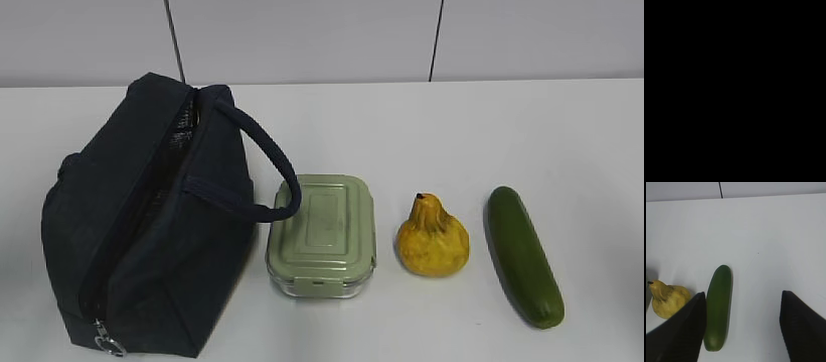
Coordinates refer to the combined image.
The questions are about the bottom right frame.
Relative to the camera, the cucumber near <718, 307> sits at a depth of 339 mm.
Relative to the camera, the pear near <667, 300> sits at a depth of 334 mm.
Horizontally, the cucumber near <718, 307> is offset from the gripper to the left.
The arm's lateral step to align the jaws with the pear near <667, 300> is 133 mm to the left.
